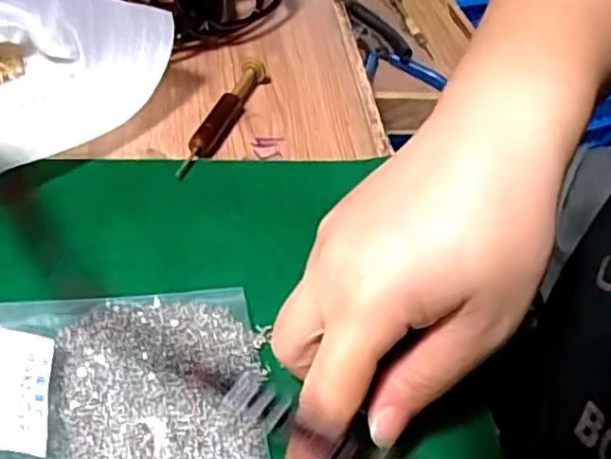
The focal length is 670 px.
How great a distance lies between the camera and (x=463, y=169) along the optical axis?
0.23m

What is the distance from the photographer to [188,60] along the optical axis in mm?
406

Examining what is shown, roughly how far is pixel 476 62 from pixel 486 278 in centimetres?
9.3

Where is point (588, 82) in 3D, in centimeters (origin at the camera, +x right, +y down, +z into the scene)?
(10.1, -5.4, 24.9)

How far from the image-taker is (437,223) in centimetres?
22.2

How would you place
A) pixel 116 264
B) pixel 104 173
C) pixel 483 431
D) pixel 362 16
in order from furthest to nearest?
pixel 362 16 > pixel 104 173 > pixel 116 264 > pixel 483 431

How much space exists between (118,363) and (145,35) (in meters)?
0.18

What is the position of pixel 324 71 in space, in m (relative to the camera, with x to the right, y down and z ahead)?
(0.011, -0.099, 0.415)

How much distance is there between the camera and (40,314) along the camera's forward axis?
27.3cm

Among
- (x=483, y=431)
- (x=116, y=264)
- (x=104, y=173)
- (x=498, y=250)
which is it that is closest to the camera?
(x=498, y=250)

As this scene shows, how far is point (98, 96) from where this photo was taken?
0.38 metres

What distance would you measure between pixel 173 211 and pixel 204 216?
0.01 metres

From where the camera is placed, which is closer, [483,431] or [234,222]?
[483,431]

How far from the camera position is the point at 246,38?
1.408ft

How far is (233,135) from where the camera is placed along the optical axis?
368 millimetres

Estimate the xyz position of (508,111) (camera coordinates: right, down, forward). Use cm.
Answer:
(7.1, -4.2, 24.2)

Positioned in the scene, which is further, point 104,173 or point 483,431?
point 104,173

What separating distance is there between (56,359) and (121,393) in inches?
1.29

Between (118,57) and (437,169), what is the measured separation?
0.22 metres

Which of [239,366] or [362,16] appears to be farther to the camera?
[362,16]

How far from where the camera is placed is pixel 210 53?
41.4 cm

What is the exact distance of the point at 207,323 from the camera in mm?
284
